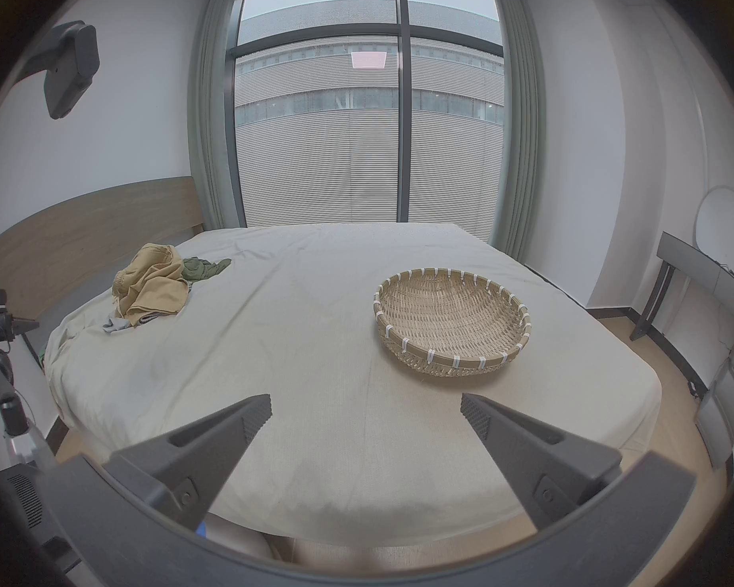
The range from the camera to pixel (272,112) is 1.248 m.
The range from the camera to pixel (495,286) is 0.382 m.
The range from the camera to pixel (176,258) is 0.507 m.
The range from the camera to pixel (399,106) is 1.243 m.
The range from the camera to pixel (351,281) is 0.579 m.
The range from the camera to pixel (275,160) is 1.451 m.
